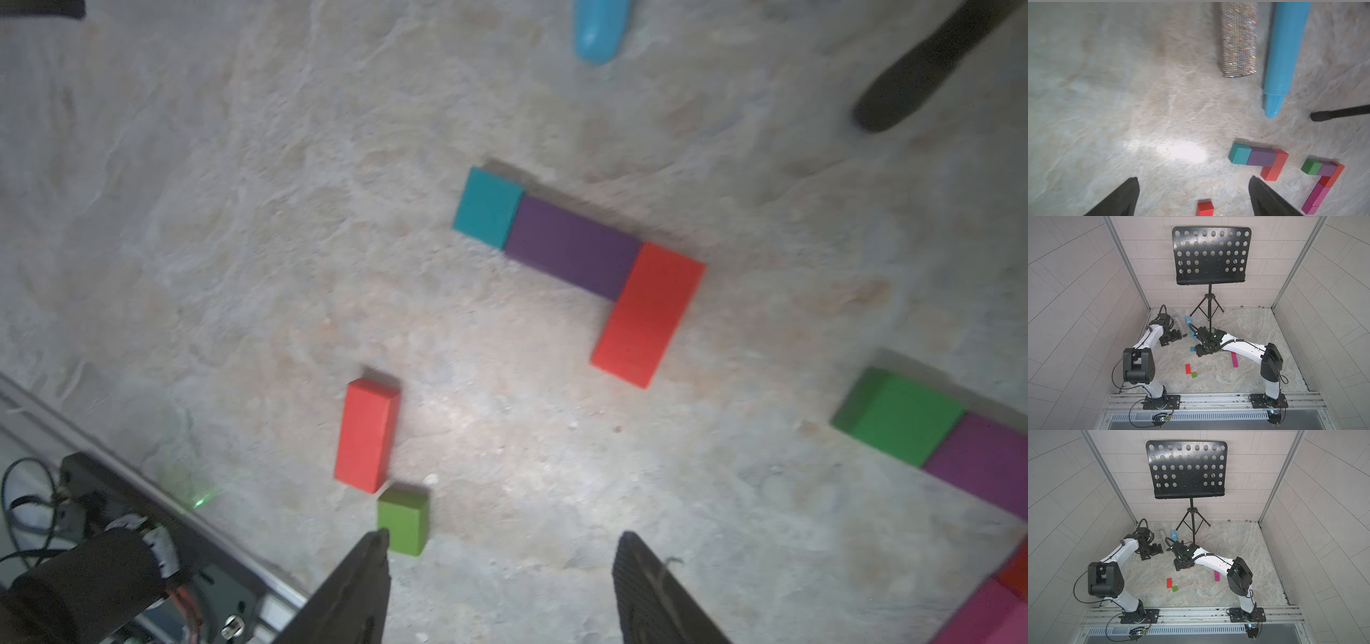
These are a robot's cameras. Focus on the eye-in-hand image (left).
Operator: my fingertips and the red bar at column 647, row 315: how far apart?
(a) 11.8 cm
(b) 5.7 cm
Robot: a
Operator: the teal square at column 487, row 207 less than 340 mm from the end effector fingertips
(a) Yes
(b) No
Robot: a
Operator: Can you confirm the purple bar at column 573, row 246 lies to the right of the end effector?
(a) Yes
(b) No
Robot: a
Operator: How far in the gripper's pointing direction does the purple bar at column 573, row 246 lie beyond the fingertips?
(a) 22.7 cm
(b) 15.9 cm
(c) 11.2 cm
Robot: c
